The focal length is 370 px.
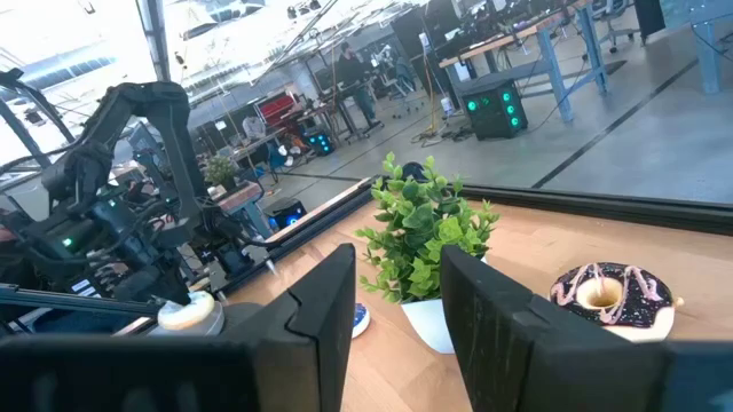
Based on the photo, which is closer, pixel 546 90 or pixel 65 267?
pixel 65 267

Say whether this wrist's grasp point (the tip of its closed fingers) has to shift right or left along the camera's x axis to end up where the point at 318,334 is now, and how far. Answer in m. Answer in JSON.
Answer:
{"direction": "left", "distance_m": 0.018}

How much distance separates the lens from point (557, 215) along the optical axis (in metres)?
0.442

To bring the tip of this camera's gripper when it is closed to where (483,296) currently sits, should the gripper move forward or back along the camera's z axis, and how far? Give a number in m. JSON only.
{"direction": "back", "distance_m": 0.034}

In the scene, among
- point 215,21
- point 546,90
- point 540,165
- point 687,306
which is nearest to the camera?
point 687,306

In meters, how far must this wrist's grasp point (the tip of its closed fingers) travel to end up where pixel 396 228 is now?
0.198

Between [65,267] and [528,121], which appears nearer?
[65,267]

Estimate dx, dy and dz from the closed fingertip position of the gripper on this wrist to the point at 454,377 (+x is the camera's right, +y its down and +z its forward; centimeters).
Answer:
(6.1, 12.2, 19.4)

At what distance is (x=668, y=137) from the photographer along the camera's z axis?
2269mm

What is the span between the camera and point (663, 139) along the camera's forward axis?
2.282 metres

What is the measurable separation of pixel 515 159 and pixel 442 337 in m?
2.894

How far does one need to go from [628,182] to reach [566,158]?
56.0 centimetres

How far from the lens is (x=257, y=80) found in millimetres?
4302

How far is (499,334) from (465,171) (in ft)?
10.673

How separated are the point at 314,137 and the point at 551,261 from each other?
433.1 cm

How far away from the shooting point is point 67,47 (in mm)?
3524

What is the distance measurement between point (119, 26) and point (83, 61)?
19.33 inches

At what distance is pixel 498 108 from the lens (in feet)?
11.018

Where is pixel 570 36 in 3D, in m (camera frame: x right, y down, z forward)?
(2.020, -1.668, 3.640)

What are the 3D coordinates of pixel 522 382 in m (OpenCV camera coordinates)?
(0.026, 0.030, 0.063)

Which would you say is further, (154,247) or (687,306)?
(154,247)

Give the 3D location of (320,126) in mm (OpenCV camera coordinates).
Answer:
(-558, -954, 4519)

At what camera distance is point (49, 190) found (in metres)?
0.524

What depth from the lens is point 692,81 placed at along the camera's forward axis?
280.9 cm

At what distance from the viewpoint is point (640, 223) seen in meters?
0.363

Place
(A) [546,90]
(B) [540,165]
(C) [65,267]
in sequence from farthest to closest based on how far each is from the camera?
1. (A) [546,90]
2. (B) [540,165]
3. (C) [65,267]

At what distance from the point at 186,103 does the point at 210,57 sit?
13.132 feet
